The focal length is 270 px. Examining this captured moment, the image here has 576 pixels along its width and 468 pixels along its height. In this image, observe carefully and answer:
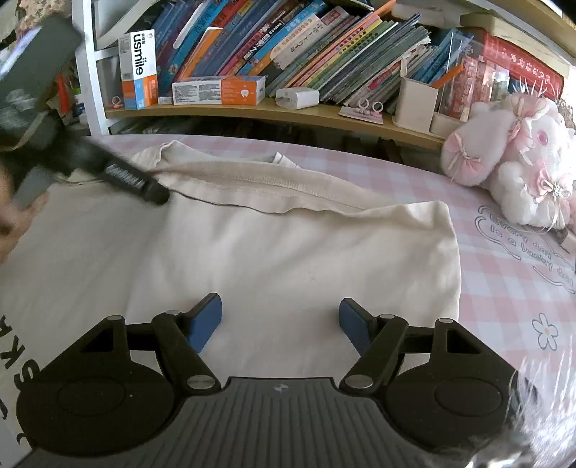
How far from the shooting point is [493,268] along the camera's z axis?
0.640 ft

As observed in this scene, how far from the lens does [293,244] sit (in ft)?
0.661

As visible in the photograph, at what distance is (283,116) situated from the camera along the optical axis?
356 mm

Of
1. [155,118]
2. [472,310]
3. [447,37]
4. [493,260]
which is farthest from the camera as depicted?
[155,118]

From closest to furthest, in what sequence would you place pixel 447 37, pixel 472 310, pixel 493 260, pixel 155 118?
1. pixel 472 310
2. pixel 493 260
3. pixel 447 37
4. pixel 155 118

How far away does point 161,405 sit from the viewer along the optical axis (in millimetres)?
45

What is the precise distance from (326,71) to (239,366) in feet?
1.330

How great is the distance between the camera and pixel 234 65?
0.369m

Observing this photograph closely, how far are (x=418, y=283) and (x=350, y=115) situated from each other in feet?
0.937

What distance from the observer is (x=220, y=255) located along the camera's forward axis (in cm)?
19.6

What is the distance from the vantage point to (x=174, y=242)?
203 millimetres

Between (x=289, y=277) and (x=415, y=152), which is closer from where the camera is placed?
(x=289, y=277)

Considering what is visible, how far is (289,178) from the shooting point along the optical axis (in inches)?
9.18

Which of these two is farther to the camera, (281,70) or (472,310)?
(281,70)

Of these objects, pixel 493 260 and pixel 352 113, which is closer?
pixel 493 260

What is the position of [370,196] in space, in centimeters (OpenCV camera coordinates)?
(7.8, -3.8, 22.1)

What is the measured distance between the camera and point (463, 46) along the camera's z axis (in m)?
0.251

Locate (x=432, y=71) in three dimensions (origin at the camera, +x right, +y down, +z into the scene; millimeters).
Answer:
(232, -257, 301)

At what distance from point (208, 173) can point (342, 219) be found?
0.441 feet

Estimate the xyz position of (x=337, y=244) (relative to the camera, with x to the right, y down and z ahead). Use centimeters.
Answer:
(4.3, 0.4, 20.0)

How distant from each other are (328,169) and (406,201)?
98mm

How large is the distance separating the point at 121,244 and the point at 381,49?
1.376 feet

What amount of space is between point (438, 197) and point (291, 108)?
23.4cm
